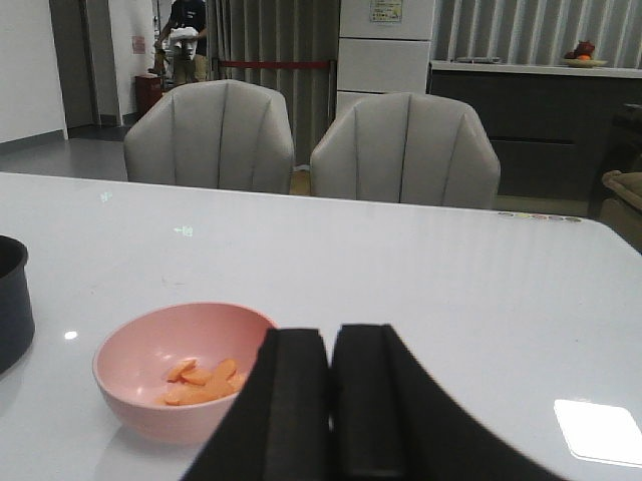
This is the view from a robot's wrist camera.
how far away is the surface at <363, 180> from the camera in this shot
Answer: 134.5cm
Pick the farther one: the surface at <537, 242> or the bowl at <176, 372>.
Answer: the surface at <537, 242>
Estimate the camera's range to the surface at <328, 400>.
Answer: 9.2cm
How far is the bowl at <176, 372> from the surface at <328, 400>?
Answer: 34.7cm
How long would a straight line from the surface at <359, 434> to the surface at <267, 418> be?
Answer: 1.6cm
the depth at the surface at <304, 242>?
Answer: 72.6cm
